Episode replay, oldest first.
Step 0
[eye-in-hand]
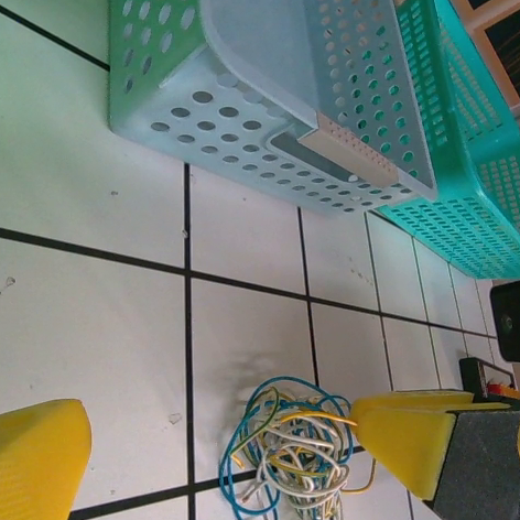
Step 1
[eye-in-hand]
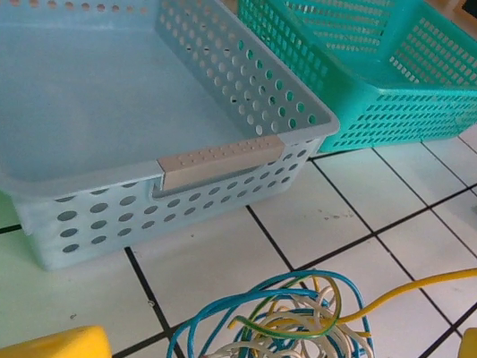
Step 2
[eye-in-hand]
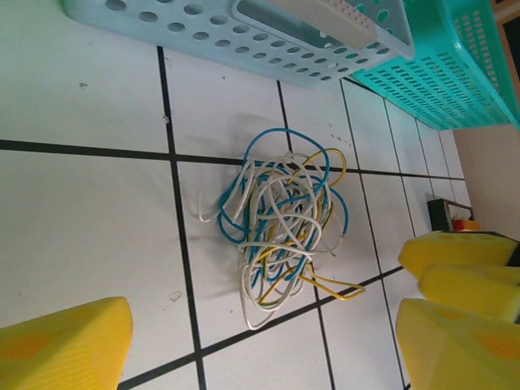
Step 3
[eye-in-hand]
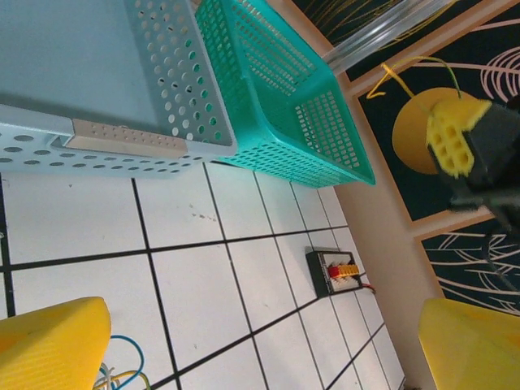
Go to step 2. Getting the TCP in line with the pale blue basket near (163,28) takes 4.9 cm to the left and 7.7 cm up.
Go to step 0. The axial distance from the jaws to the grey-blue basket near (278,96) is 11.8 cm.
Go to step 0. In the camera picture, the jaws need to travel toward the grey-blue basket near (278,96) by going up.
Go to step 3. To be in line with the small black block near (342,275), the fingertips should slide 12.7 cm to the right.
